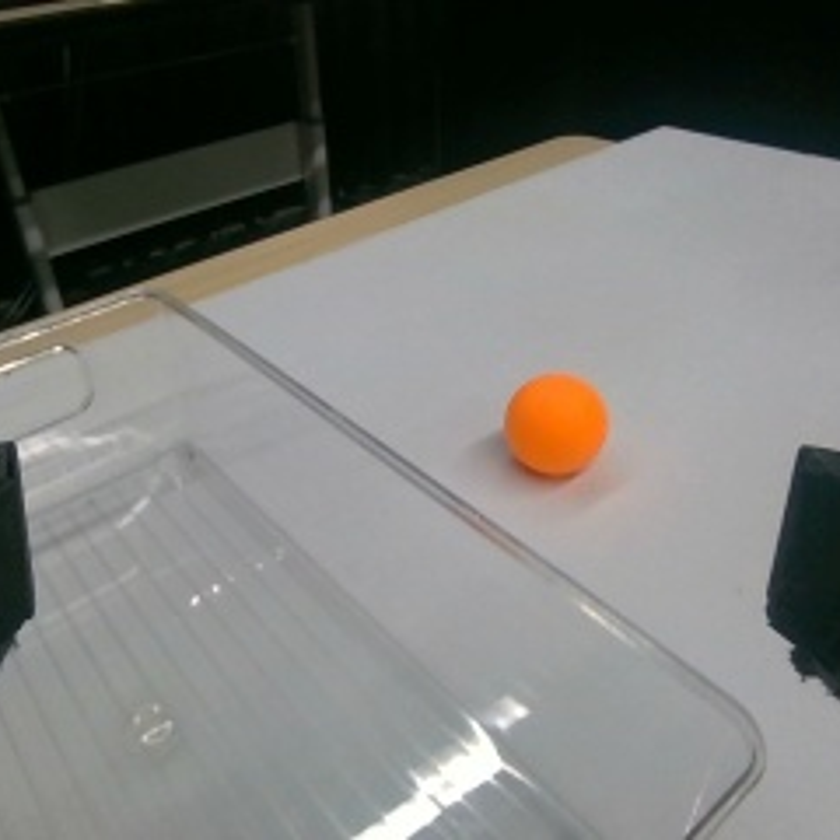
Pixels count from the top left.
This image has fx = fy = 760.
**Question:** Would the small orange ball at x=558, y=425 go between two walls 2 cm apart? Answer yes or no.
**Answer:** no

